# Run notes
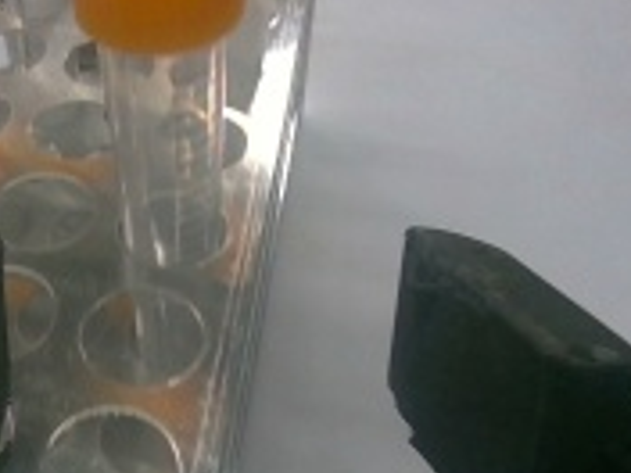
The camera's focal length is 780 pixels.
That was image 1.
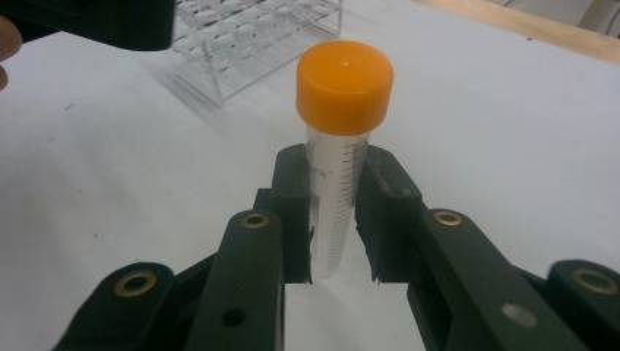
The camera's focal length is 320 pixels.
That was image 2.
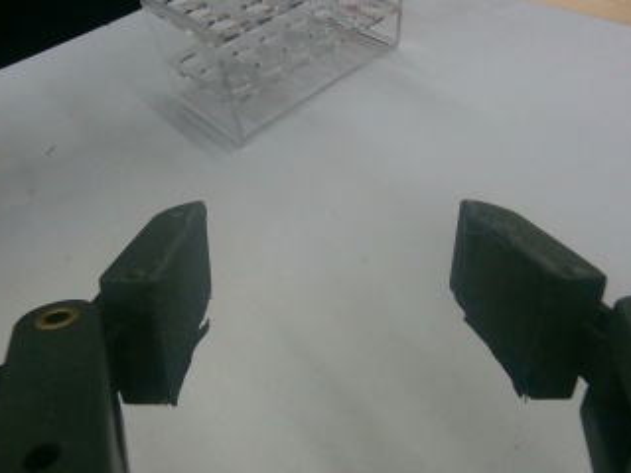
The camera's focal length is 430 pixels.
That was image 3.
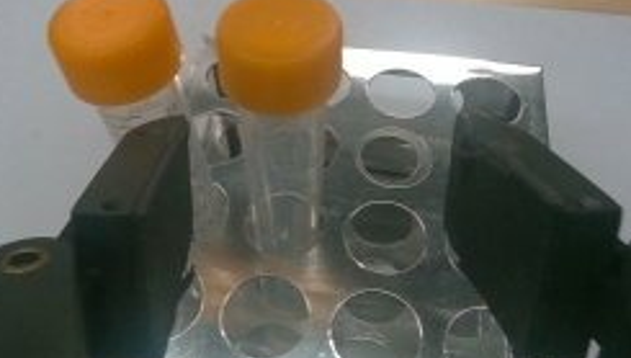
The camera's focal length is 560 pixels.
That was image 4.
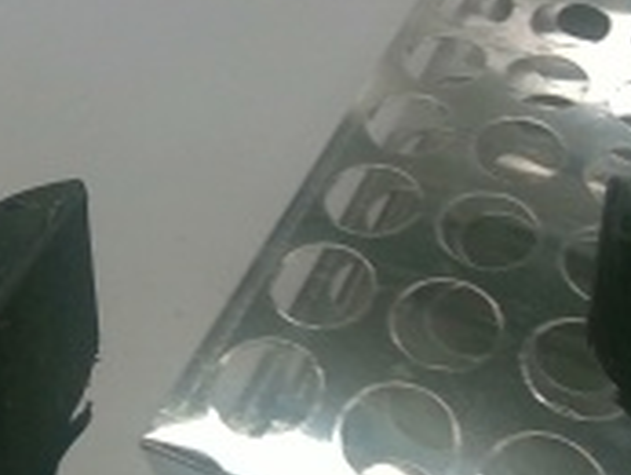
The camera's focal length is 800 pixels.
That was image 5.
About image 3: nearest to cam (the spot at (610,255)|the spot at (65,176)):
spot at (610,255)
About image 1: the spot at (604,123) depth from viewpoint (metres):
0.292
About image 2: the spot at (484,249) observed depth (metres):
0.064
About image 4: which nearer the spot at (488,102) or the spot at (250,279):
spot at (250,279)
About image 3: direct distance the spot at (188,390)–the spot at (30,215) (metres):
0.160
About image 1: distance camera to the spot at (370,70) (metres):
0.302
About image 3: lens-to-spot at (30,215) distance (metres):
0.252
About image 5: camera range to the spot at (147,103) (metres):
0.294
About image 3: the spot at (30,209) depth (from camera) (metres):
0.256
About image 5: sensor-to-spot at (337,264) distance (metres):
0.152
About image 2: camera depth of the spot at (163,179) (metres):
0.223
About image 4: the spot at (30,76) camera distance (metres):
0.262
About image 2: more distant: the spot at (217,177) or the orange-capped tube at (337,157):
spot at (217,177)
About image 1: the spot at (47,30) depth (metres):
0.172
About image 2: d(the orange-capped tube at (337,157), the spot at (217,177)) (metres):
0.158
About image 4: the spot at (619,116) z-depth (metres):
0.253
